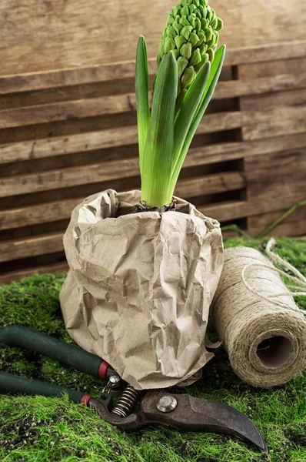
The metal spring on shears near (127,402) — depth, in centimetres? ~63.2 centimetres
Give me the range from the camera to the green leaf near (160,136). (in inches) ~26.0 inches
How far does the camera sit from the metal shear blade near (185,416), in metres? ~0.610 metres
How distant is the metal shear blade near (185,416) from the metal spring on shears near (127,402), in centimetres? ~4.7 centimetres
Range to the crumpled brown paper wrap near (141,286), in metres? ~0.639 metres
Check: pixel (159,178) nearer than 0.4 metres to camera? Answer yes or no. No
